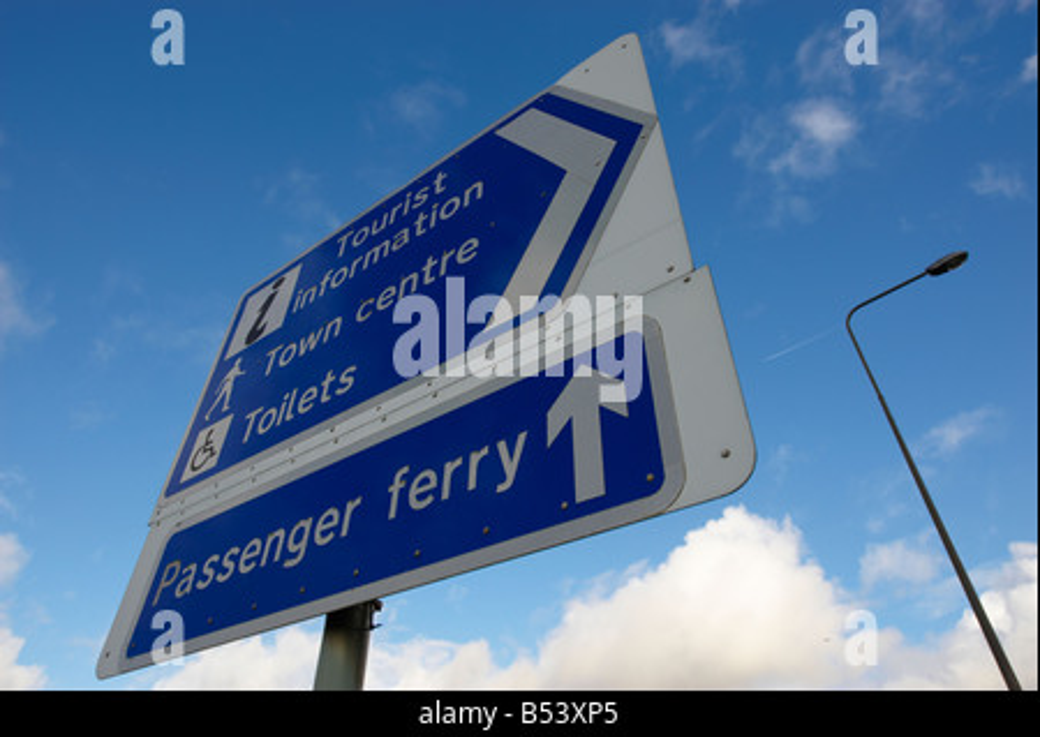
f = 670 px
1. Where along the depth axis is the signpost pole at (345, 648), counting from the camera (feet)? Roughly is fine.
5 feet
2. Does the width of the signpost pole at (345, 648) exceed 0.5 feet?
no
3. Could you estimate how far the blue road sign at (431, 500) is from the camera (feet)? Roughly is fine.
5 feet
